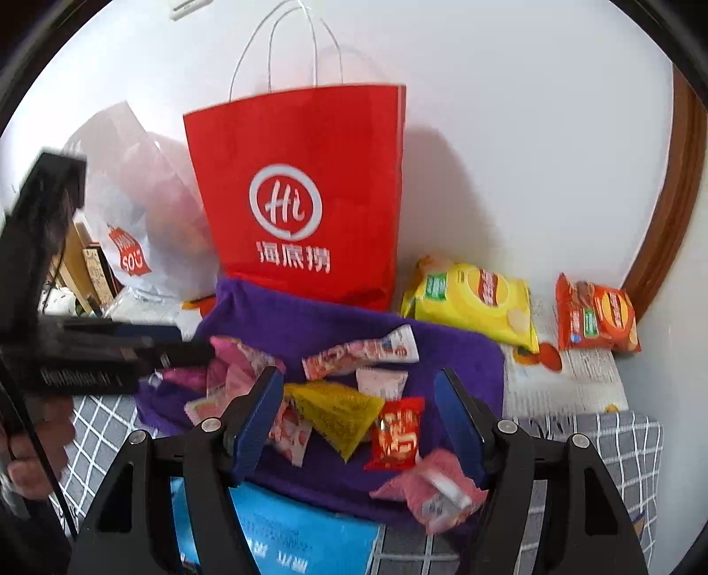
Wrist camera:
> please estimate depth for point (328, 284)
314 millimetres
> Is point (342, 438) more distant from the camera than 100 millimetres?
Yes
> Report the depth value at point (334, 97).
173 millimetres
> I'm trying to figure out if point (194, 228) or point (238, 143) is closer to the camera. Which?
Point (238, 143)
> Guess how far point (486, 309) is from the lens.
313 millimetres
